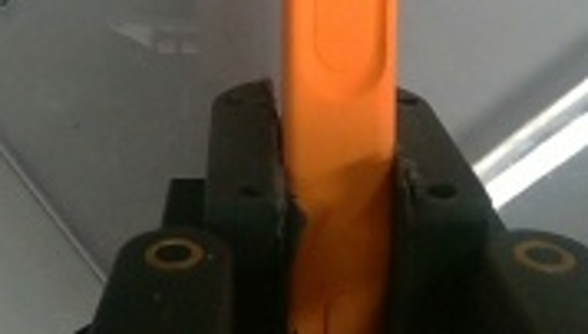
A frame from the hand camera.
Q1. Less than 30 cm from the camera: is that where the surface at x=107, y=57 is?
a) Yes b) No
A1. a

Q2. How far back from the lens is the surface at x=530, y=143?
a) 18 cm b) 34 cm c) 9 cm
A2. a

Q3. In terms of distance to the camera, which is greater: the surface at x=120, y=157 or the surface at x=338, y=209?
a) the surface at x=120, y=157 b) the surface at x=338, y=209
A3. a

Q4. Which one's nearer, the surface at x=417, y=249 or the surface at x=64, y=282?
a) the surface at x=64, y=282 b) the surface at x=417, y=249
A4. b

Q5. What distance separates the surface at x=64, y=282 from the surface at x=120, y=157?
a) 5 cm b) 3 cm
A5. b

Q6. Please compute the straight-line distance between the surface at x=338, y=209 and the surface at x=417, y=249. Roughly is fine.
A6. 1 cm

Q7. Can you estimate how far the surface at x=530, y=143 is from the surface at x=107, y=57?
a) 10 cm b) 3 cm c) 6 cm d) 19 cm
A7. a

